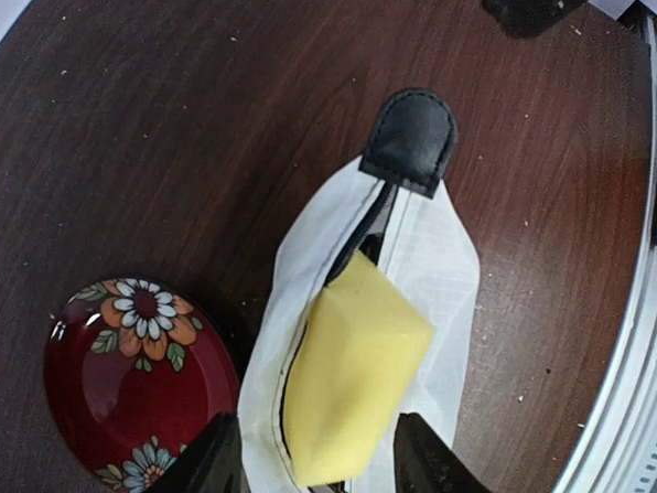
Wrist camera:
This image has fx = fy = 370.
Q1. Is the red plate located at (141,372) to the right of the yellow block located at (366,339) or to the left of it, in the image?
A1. left

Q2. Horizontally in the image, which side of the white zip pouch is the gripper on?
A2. left

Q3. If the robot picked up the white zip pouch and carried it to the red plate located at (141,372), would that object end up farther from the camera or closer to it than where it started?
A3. farther

